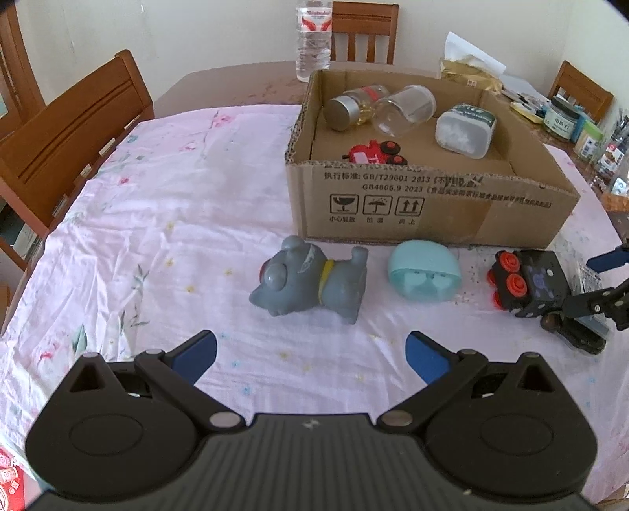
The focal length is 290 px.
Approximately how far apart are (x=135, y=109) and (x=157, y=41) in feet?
3.05

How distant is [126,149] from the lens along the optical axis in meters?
0.35

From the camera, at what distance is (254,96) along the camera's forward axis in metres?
0.44

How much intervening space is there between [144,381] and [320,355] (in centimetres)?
12.4

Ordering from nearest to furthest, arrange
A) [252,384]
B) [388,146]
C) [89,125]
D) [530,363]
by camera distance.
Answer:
[530,363]
[252,384]
[388,146]
[89,125]

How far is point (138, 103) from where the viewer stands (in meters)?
0.46

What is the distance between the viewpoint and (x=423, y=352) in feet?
0.38

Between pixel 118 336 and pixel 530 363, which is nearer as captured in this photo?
pixel 530 363

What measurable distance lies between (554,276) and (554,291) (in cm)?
1.9

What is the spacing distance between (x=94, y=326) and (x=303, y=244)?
7.35 inches

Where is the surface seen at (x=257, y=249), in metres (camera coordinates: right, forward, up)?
(-0.043, 0.235, 0.013)

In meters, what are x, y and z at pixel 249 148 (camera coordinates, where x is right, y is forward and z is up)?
(-0.072, 0.322, 0.137)

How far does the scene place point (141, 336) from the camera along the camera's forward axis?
0.19 meters

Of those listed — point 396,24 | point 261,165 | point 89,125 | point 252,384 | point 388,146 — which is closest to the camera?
point 252,384

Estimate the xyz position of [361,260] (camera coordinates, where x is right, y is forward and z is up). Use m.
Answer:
(0.031, 0.181, 0.002)

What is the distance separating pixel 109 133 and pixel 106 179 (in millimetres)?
217

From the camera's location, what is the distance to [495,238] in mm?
217

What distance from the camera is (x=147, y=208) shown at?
267 mm

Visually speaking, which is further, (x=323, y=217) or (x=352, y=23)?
(x=352, y=23)

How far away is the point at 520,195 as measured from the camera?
17.6 centimetres

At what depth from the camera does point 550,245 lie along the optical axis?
9.17 inches

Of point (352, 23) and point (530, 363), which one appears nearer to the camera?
point (530, 363)

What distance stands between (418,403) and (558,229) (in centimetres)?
24.9
